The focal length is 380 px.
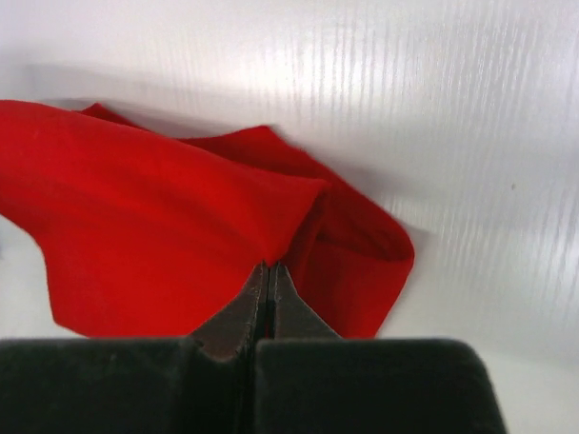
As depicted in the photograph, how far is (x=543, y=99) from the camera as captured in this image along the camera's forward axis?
0.148 m

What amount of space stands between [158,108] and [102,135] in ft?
0.181

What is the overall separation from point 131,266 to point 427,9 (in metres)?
0.236

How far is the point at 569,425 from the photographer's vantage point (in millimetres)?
183

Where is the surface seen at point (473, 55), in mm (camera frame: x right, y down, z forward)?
(76, -67, 154)

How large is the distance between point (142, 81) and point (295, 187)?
0.470ft

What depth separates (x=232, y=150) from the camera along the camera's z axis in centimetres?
22.0

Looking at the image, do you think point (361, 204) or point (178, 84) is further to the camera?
point (178, 84)

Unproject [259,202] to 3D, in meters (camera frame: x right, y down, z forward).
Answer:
(-0.013, -0.006, 0.162)

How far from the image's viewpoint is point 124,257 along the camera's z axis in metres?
0.264

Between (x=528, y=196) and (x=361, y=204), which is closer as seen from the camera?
(x=528, y=196)

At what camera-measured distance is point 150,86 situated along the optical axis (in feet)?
0.785

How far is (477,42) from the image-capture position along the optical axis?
15.2 centimetres

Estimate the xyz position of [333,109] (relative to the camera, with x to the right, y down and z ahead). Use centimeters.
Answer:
(2.2, -5.4, 18.9)

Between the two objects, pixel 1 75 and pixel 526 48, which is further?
pixel 1 75

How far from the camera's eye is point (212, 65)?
0.213 metres

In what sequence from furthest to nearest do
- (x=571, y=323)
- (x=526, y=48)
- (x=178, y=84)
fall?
(x=178, y=84) > (x=571, y=323) > (x=526, y=48)

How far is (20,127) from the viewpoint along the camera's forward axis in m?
0.208

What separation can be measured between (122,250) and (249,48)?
162mm

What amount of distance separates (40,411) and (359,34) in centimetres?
18.2

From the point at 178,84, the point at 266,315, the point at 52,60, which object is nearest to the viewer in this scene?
the point at 266,315

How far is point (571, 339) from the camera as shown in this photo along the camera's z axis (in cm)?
17.0

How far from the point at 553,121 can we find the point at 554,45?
28 mm
